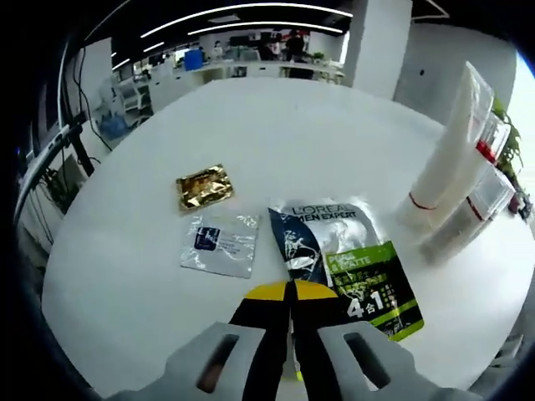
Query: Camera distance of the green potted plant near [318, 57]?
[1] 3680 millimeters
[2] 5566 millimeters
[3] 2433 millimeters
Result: [1] 3680 millimeters
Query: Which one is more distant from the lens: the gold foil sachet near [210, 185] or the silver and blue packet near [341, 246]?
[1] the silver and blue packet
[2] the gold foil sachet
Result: [2] the gold foil sachet
